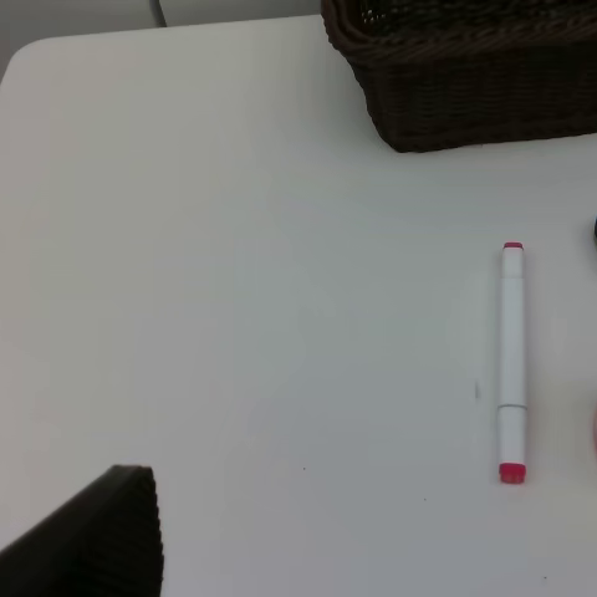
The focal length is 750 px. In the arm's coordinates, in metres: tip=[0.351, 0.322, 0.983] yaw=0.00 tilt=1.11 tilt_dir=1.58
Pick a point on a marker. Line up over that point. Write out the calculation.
Marker: at (511, 361)
Going straight down, the gripper lands: below the image
Gap right in the image ≈ 0.067 m
Gap up in the image ≈ 0.182 m
Image right, in the arm's axes = (cos(yaw), sin(yaw)) = (cos(0.00), sin(0.00)) = (1.000, 0.000)
Image up, in the arm's axes = (-sin(yaw), cos(yaw)) = (0.000, 1.000)
Move = gap right * image right + gap up * image up = 0.067 * (1.000, 0.000) + 0.182 * (0.000, 1.000) = (0.067, 0.182) m
Goal = tip + move = (0.351, 0.322) + (0.067, 0.182) = (0.418, 0.504) m
Length of the move = sqrt(0.067^2 + 0.182^2) = 0.194 m
Lined up already (within 0.02 m)? 0.194 >= 0.02, so no
